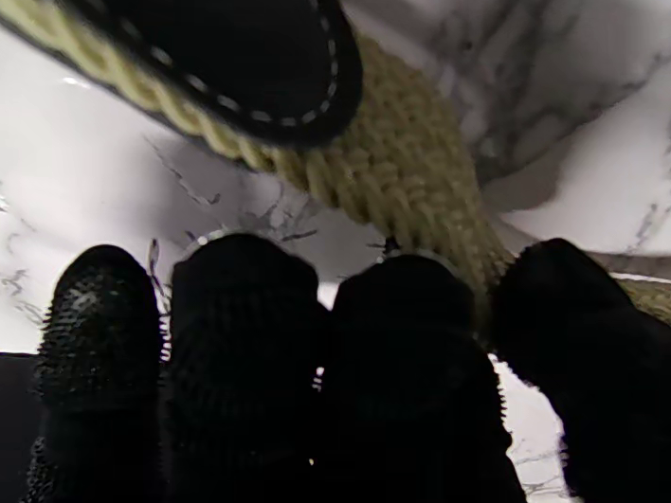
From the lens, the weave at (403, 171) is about 8cm away.
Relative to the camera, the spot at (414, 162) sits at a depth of 8cm.
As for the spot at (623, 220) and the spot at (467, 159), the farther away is the spot at (623, 220).
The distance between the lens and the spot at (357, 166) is 8cm.
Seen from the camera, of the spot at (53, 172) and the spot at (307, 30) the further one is the spot at (53, 172).
